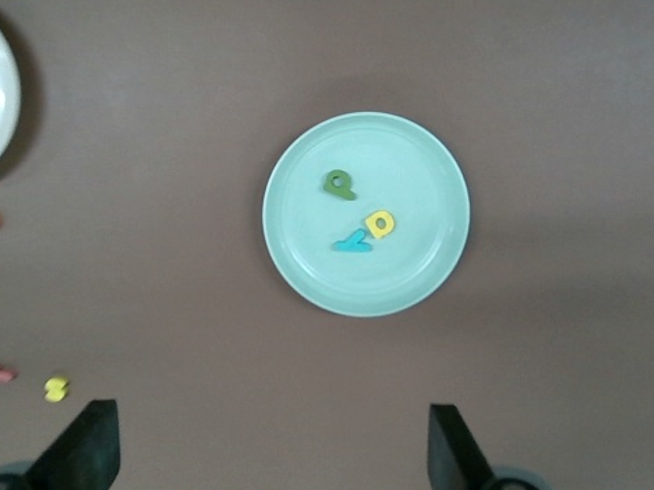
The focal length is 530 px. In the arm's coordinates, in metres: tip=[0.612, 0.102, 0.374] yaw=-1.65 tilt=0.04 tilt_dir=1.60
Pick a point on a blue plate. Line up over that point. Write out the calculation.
Blue plate: at (366, 254)
Where the gripper would land: (315, 238)
Gap right in the image ≈ 0.052 m
Gap up in the image ≈ -0.018 m
Image right, in the arm's axes = (cos(yaw), sin(yaw)) = (cos(-1.65), sin(-1.65)) = (-0.079, -0.997)
Image up, in the arm's axes = (-sin(yaw), cos(yaw)) = (0.997, -0.079)
Move = gap right × image right + gap up × image up = 0.052 × (-0.079, -0.997) + (-0.018) × (0.997, -0.079) = (-0.022, -0.050) m
New position = tip + move = (0.612, 0.102) + (-0.022, -0.050) = (0.590, 0.052) m
Length of the move = √((-0.022)² + (-0.050)²) = 0.055 m
Lined up to begin with (within 0.02 m)? 0.055 ≥ 0.02, so no
